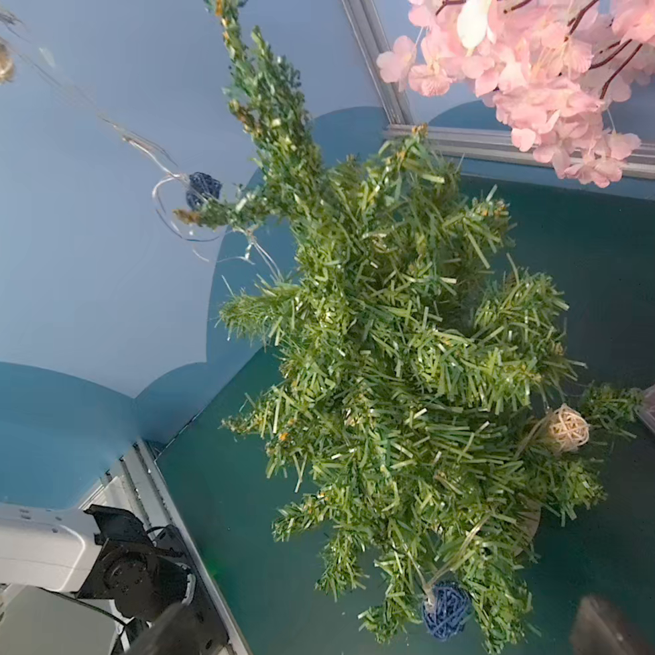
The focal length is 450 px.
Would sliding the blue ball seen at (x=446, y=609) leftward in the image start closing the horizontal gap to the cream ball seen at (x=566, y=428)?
no
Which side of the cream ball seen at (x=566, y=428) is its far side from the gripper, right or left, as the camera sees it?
right
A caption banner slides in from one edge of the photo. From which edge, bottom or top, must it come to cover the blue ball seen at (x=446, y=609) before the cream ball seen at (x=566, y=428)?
bottom
